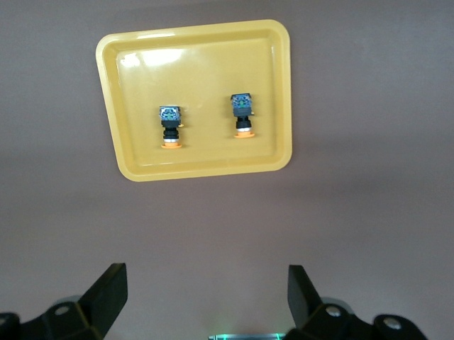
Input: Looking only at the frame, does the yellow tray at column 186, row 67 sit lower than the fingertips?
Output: no
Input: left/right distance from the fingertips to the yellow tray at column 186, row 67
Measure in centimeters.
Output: 6.3 cm to the left
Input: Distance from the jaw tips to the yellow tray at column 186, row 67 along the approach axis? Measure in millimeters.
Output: roughly 369 mm
